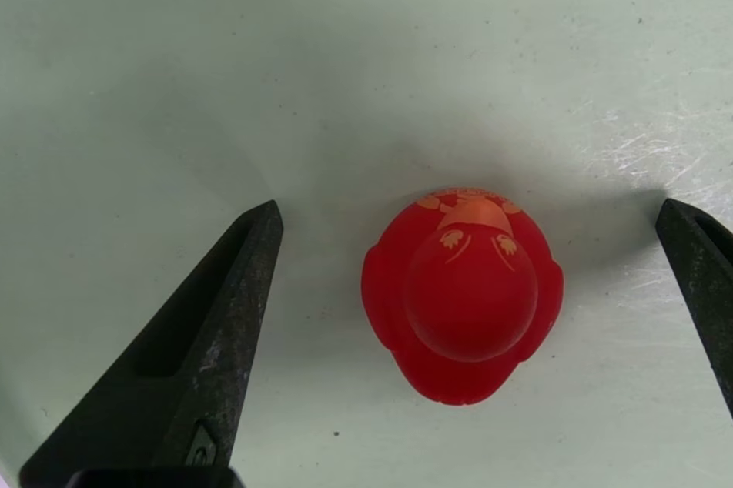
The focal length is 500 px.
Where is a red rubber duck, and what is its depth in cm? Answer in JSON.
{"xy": [461, 276], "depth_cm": 8.6}
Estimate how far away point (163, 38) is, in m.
0.110
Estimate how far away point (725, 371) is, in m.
0.093
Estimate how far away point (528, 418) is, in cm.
14.4
